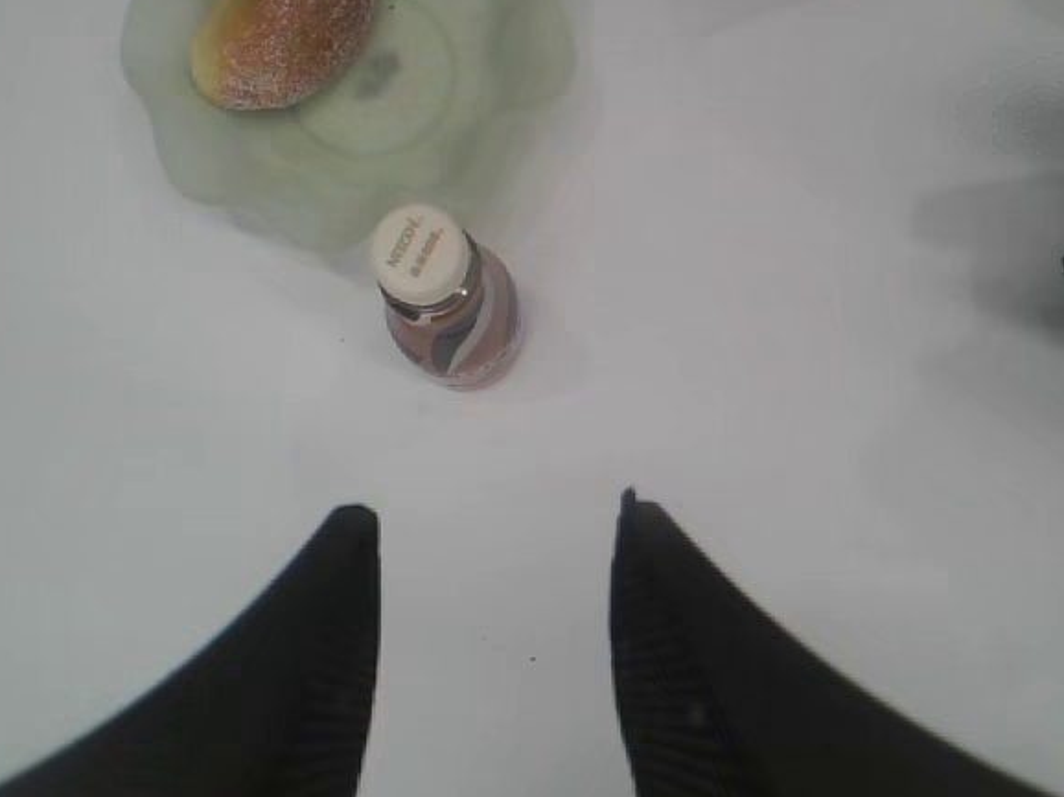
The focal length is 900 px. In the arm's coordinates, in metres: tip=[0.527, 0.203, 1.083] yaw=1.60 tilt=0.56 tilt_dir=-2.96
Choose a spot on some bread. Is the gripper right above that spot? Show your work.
Bread: pixel (286, 24)
Where the gripper would land: (544, 517)
Gap right in the image ≈ -0.119 m
Gap up in the image ≈ 0.228 m
Image right, in the arm's axes = (cos(yaw), sin(yaw)) = (cos(1.60), sin(1.60)) = (-0.029, 1.000)
Image up, in the arm's axes = (-sin(yaw), cos(yaw)) = (-1.000, -0.029)
Move = gap right × image right + gap up × image up = -0.119 × (-0.029, 1.000) + 0.228 × (-1.000, -0.029) = (-0.225, -0.126) m
Goal = tip + move = (0.527, 0.203) + (-0.225, -0.126) = (0.302, 0.077) m
Length of the move = √((-0.225)² + (-0.126)²) = 0.258 m
Lined up (within 0.02 m)? 0.258 ≥ 0.02, so no
